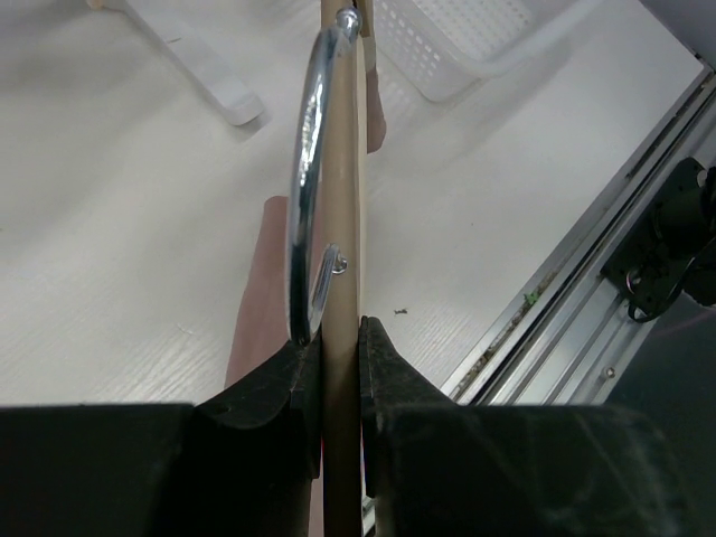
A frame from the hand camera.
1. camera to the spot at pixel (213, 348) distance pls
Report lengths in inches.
~13.7 inches
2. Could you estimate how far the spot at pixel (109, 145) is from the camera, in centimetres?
~36.3 centimetres
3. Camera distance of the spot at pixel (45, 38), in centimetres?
~37.0 centimetres
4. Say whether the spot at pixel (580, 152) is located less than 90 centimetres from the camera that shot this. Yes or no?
yes
